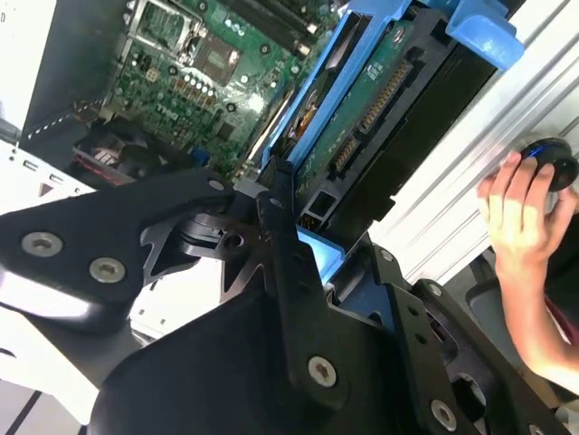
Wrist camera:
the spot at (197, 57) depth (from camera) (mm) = 388
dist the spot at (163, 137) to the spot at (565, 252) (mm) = 783
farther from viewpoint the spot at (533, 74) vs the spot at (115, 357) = spot at (533, 74)
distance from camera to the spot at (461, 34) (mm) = 94
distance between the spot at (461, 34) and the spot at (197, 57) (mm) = 350
